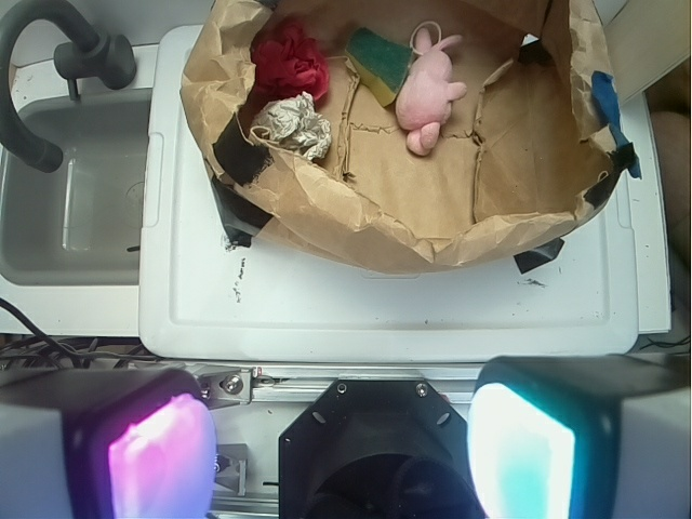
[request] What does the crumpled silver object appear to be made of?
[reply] The crumpled silver object appears to be made of metallic foil.
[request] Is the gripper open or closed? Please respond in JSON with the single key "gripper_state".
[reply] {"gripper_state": "open"}
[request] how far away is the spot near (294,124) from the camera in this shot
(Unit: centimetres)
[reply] The camera sees the spot near (294,124) at a depth of 24.8 cm.
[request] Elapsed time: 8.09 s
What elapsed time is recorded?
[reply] The recorded elapsed time is 8.09 s.
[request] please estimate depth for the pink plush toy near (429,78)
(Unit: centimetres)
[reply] The estimated depth of the pink plush toy near (429,78) from the camera is 26.2 cm.
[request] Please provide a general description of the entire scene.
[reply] The view looks down on a white surface beside a grey sink with a dark faucet, where a brown paper enclosure holds a few small items, including a pink plush toy, a red flower-like object, a crumpled silver ball and a green and yellow sponge-like object. In the foreground, two gripper fingers glow, one pink and purple and the other cyan, with a black mount between them.
